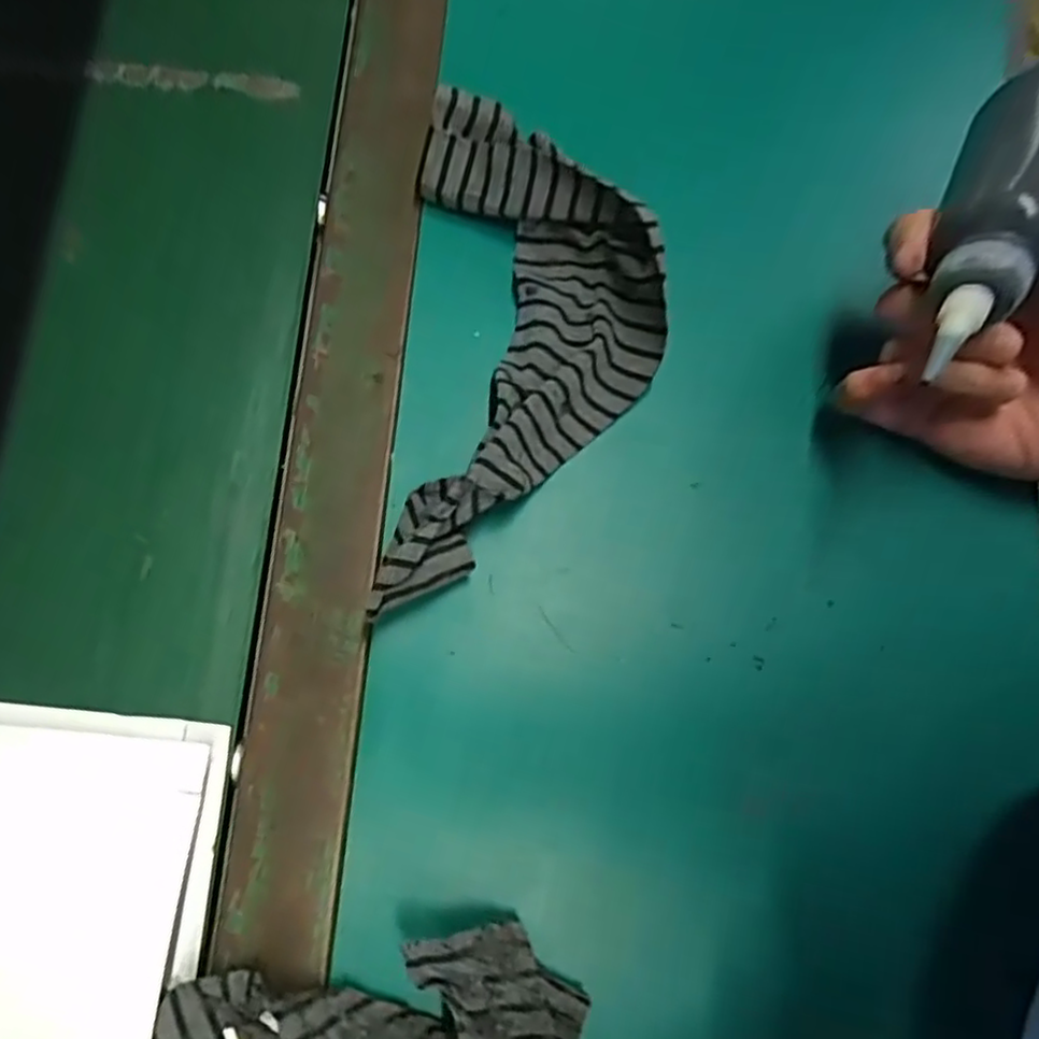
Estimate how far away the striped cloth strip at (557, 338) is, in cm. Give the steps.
Edges: (441, 86), (373, 626)
Real size ≈ 25.4 cm
Size in pixels = √((441 - 373)² + (626 - 86)²) = 544 px
Focal length ≈ 730 px
Distance from the camera = focal length × real size / size in pixels = 730 × 25.4 / 544 = 34.1 cm
